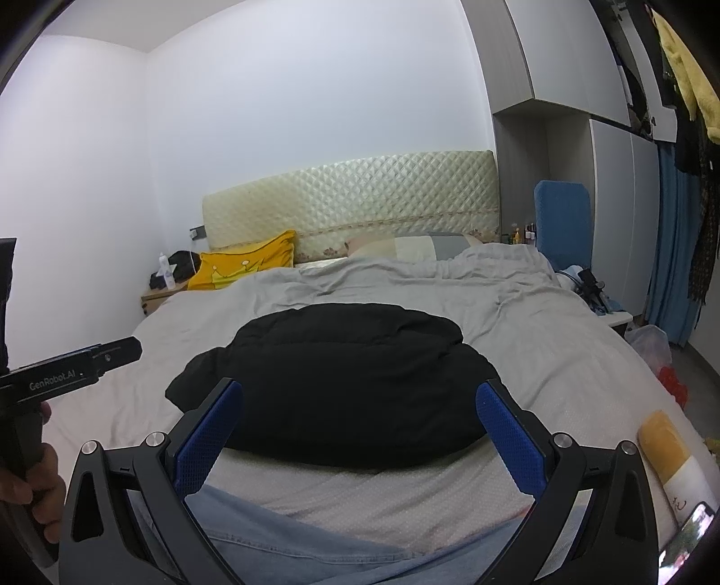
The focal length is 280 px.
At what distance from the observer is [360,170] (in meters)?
1.373

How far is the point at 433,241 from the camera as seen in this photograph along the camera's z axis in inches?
47.61

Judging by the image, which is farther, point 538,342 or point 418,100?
point 418,100

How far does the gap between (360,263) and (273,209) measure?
0.744 meters

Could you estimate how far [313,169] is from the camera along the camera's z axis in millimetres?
1385

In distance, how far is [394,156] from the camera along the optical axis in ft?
4.341

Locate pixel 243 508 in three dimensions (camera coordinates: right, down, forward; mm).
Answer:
(-156, 281, 270)

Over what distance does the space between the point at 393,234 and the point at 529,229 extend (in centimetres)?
85.6

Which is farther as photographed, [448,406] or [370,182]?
[370,182]

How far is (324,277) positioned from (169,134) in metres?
1.667

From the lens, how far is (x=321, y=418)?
344 millimetres

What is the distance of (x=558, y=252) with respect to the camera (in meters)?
1.016

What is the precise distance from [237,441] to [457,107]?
5.838 ft

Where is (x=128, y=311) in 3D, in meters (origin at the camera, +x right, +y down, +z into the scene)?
(-1.421, 0.065, 1.255)

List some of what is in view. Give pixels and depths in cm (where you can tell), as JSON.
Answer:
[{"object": "yellow-white bottle", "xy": [670, 455]}, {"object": "black puffy jacket", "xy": [338, 383], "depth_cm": 36.7}, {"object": "grey-covered bed", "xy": [562, 341], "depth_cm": 53.5}]

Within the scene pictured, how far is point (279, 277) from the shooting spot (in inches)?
41.36

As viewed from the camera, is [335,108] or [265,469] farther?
[335,108]

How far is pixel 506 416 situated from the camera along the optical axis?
8.2 centimetres
